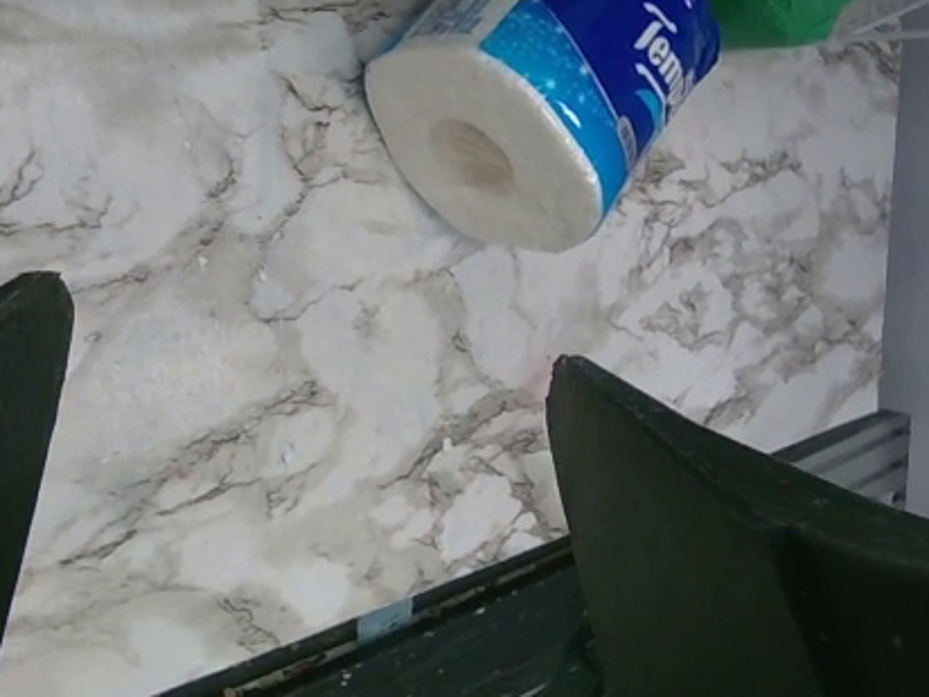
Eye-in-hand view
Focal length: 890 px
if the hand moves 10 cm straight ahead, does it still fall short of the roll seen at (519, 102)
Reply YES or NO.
YES
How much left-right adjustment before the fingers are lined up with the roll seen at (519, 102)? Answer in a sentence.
To be in line with the roll seen at (519, 102), the fingertips should slide 2.8 in to the right.
